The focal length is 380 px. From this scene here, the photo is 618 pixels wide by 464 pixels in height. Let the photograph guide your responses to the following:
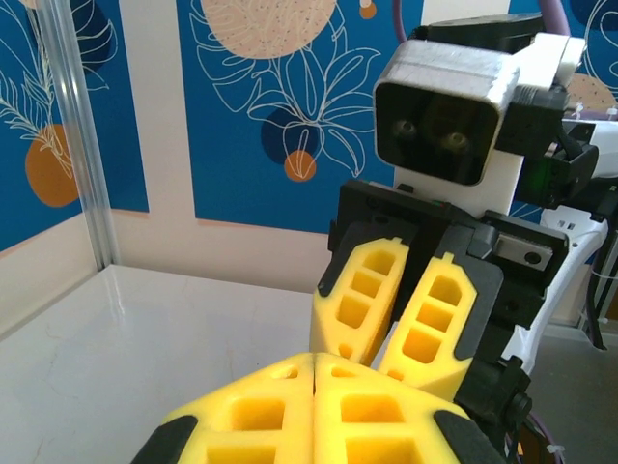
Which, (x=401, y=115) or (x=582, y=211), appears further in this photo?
(x=582, y=211)

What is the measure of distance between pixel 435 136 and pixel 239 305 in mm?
668

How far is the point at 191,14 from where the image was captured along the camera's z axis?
2.160ft

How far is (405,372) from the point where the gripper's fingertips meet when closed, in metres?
0.037

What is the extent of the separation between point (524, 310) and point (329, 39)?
0.585m

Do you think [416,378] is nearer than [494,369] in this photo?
Yes

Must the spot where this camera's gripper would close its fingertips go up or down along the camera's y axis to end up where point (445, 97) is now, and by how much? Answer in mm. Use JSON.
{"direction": "up", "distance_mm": 76}

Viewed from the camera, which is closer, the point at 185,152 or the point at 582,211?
the point at 582,211

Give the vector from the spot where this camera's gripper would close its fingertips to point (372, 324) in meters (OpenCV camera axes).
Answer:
(0.020, -0.003, 0.037)

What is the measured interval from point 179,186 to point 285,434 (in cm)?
79.8

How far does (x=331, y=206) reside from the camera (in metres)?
0.741

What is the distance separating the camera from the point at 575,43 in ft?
0.382

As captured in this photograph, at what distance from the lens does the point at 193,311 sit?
728mm

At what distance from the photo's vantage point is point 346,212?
0.176 metres

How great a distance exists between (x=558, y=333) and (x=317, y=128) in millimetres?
582

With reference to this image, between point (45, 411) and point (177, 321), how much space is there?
0.233 m

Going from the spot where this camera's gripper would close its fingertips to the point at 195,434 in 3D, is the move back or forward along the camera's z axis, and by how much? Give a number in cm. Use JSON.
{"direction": "back", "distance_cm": 3.5}

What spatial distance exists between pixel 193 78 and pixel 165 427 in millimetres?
740

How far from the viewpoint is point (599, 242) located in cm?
41.8

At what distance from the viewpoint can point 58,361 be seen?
1.963 feet

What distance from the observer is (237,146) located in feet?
2.414

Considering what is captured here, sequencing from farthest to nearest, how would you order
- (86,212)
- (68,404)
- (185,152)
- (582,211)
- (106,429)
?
(86,212) → (185,152) → (68,404) → (106,429) → (582,211)

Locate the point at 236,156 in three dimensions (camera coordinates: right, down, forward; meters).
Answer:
(-0.144, -0.147, 0.744)

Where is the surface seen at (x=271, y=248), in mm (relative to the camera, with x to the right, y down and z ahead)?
(-80, 37, 807)

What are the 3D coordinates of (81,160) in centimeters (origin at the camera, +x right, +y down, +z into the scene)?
(-48.0, -14.8, 79.2)

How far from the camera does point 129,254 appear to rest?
89.8cm

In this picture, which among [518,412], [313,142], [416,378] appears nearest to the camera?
[416,378]
